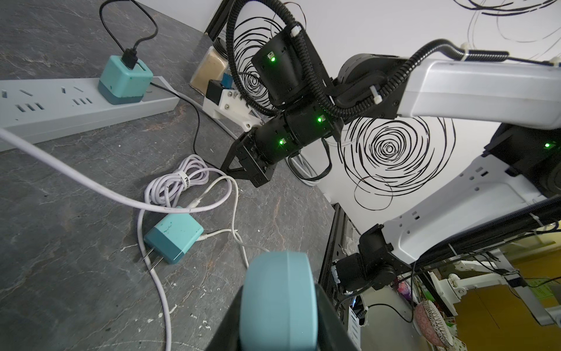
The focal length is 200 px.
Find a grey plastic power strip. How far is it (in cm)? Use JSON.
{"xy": [47, 108], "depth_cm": 18.2}
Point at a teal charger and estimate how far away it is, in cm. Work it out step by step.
Pixel: (123, 84)
Edges: (113, 104), (136, 57)
Span in the image = √((136 - 113)² + (104 - 57)²) = 52 px
Real span ≈ 5.9 cm
Depth = focal length × real span / span in the image = 200 × 5.9 / 52 = 22.7 cm
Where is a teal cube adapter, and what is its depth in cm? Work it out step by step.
Pixel: (172, 237)
Edges: (159, 221), (189, 248)
Span in the image = √((189 - 159)² + (248 - 221)²) = 40 px
Real span ≈ 4.0 cm
Depth = focal length × real span / span in the image = 200 × 4.0 / 40 = 20.0 cm
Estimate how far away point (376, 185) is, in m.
0.652
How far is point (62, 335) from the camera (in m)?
0.142
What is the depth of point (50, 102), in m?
0.186
